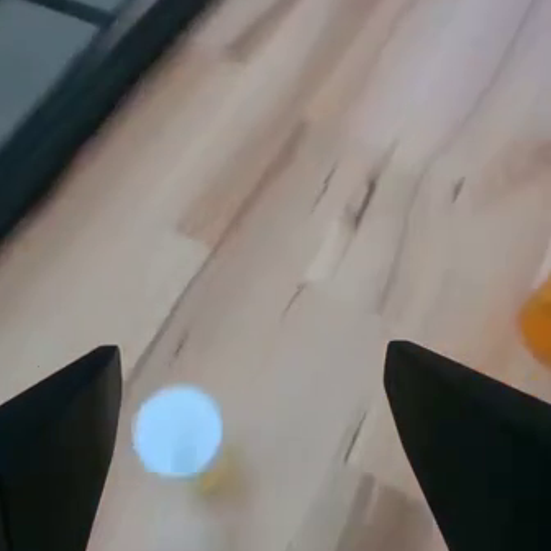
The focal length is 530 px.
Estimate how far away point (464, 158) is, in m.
0.263
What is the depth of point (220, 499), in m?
0.201
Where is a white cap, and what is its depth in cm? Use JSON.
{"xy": [176, 427], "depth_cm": 15.4}
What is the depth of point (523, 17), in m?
0.306
